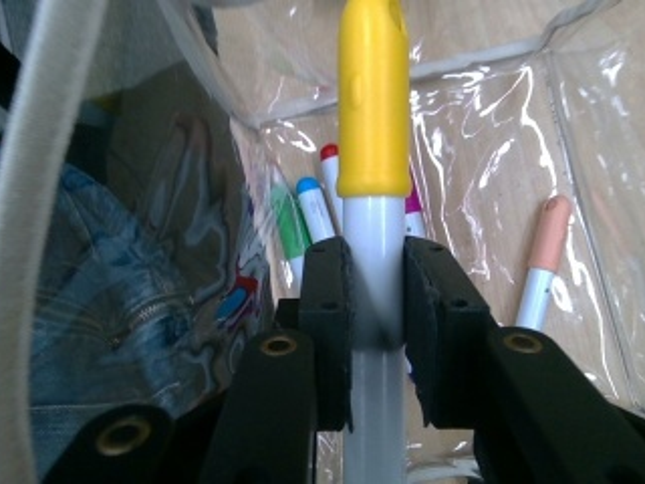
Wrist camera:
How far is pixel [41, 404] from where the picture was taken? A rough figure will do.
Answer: Roughly 0.23m.
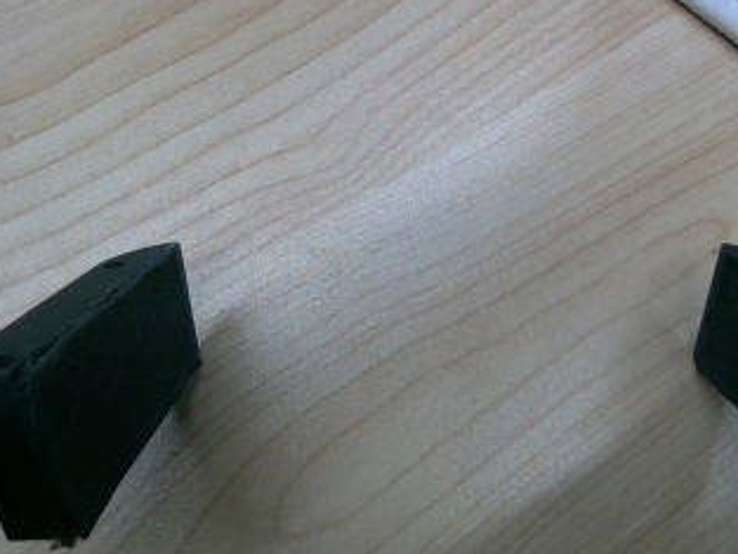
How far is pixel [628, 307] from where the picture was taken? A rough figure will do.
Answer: Roughly 0.10m.
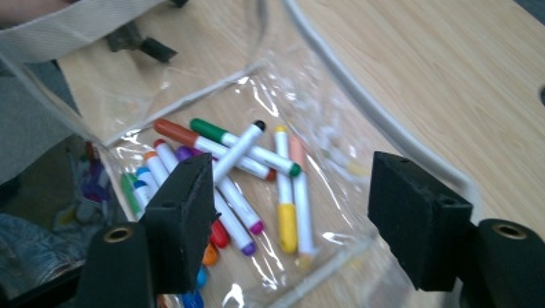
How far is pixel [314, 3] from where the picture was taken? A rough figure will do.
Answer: Roughly 0.42m.
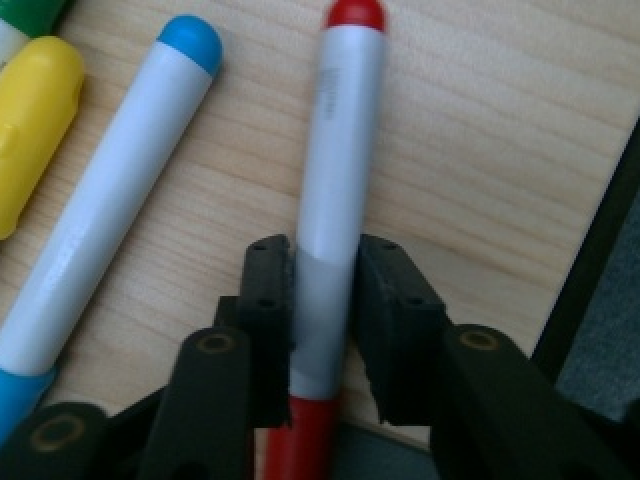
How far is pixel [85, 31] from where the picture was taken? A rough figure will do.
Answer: Roughly 0.10m.
